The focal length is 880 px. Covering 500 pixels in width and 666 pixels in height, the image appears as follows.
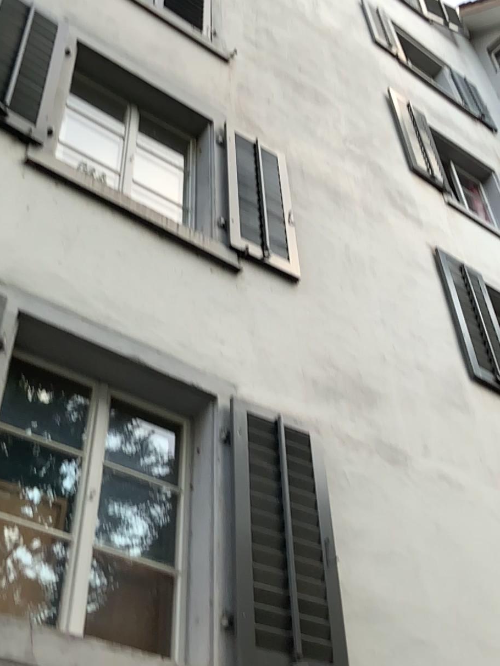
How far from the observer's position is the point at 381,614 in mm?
4283

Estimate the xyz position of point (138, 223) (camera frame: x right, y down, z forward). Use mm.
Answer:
(-631, -625, 4971)

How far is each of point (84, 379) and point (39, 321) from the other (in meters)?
0.38

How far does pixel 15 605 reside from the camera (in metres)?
3.50

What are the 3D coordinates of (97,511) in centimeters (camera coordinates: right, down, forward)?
(-65, 76, 384)

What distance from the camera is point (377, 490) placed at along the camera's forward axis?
15.8 ft

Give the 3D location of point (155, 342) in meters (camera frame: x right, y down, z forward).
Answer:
(-0.47, 0.04, 4.41)

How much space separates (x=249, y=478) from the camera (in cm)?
421

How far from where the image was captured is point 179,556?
392 cm

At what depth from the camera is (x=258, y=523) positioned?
13.4 ft

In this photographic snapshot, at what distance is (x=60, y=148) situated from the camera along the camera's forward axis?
16.0ft

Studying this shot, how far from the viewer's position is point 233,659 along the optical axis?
3.60 m

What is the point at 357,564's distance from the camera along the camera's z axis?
4.37 metres
